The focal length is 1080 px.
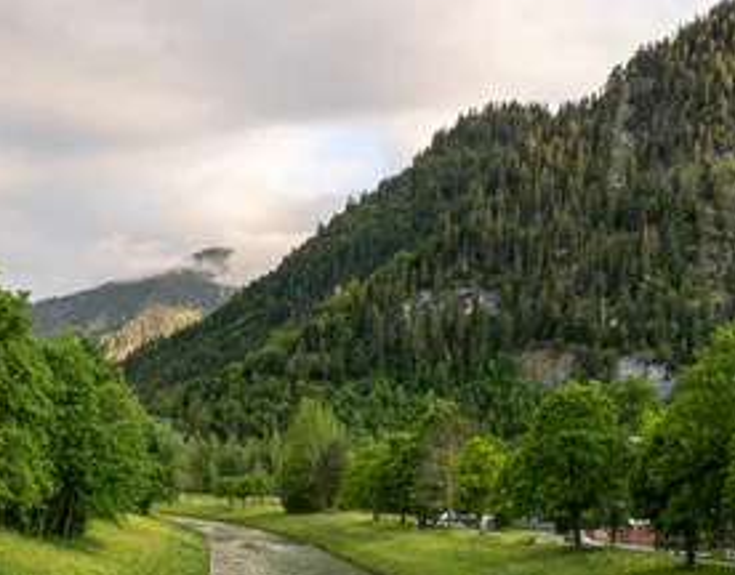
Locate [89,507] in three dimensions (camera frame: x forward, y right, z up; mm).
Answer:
(77763, -19514, -15542)

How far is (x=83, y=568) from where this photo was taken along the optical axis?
215 ft

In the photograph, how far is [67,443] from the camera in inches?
3002

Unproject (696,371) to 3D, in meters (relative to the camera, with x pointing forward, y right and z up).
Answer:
(72.04, 22.50, -5.76)

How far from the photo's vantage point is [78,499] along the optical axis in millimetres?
77433

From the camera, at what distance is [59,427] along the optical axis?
244 ft

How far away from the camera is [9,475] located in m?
58.3

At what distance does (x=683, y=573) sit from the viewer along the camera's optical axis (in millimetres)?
66525

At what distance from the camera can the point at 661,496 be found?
74652 millimetres

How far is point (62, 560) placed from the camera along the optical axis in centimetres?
6539

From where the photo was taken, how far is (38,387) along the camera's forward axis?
66.0 m

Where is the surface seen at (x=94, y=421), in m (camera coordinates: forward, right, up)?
(79.69, -19.63, -9.76)
